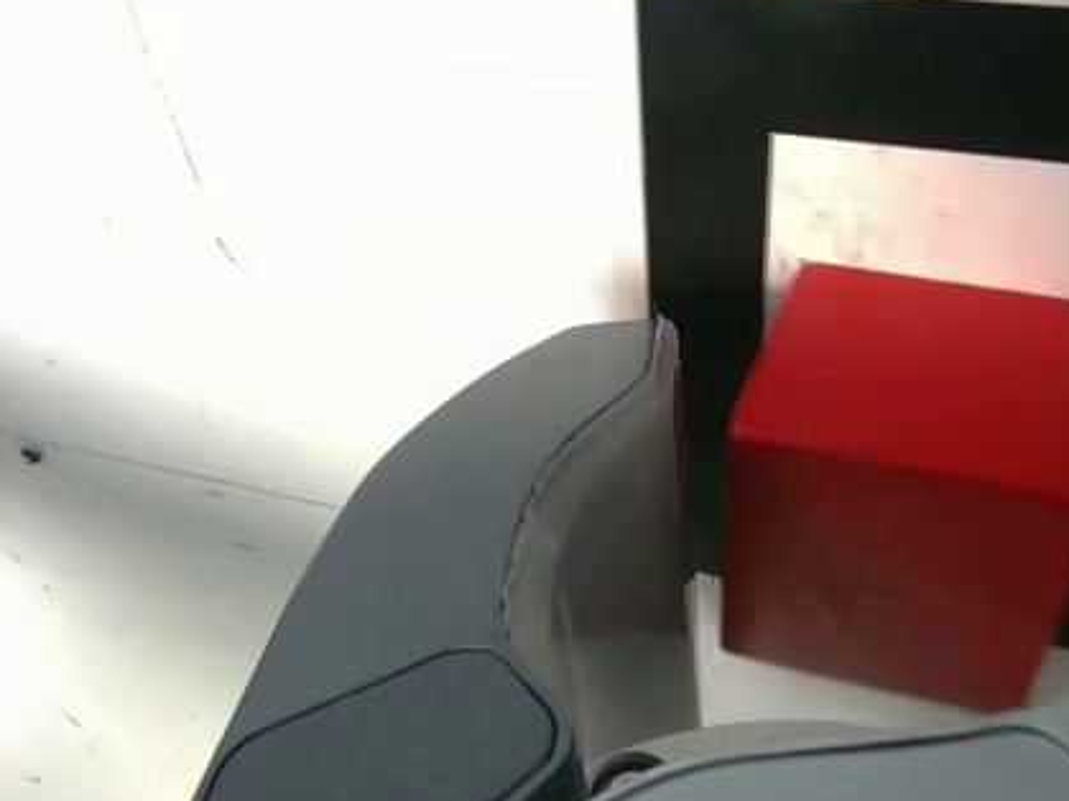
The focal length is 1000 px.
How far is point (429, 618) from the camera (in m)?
0.080
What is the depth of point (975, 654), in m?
0.121
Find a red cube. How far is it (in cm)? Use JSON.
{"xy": [914, 422], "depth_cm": 11.3}
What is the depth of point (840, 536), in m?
0.116
